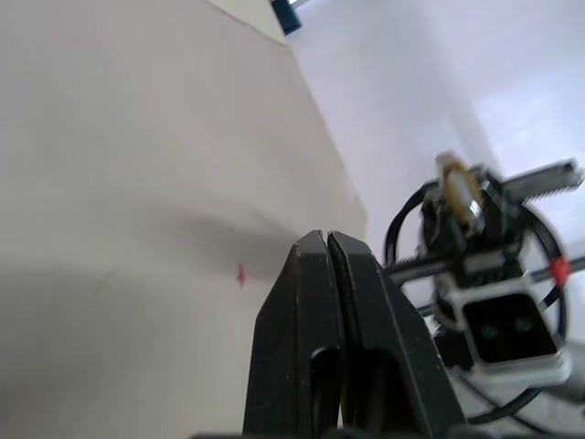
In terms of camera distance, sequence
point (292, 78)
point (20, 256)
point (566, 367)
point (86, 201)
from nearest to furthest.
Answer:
point (20, 256), point (86, 201), point (566, 367), point (292, 78)

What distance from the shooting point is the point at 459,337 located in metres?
0.196

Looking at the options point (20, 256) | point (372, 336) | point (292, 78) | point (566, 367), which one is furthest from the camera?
point (292, 78)

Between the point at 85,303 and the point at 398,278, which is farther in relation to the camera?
the point at 398,278

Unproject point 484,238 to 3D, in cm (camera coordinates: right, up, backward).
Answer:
(9.5, -0.9, -17.7)

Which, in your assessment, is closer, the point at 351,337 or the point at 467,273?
the point at 351,337

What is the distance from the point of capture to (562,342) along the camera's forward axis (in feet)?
0.596

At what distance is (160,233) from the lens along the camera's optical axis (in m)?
0.162

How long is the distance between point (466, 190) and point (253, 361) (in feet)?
0.409

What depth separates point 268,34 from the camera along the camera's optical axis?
0.552m

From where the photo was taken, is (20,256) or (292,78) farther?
(292,78)

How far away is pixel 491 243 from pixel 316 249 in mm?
136

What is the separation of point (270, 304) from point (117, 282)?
0.084m

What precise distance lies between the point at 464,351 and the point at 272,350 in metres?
0.170

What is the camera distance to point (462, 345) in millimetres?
194

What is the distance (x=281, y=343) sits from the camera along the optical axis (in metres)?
0.061

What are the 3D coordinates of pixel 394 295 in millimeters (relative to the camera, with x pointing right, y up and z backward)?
(20, -14, -69)

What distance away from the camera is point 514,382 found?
18.3 cm

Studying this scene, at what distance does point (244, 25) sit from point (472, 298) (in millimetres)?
429

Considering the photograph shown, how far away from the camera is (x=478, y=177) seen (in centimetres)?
16.1

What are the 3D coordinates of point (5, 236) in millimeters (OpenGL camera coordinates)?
(-81, -4, -100)

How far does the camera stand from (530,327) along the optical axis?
7.01 inches
